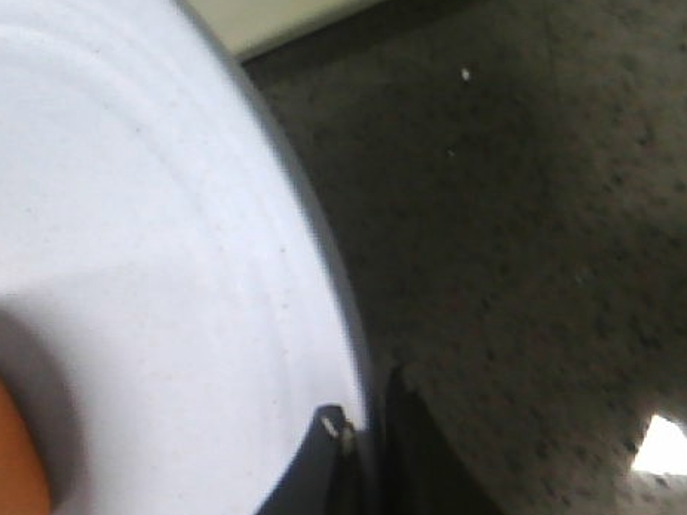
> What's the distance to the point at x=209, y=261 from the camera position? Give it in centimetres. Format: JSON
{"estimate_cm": 13.6}
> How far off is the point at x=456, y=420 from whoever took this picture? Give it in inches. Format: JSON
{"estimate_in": 7.9}
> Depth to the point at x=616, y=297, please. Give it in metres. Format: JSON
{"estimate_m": 0.174}
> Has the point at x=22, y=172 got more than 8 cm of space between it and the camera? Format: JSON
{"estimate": true}
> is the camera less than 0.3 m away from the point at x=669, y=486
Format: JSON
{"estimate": true}
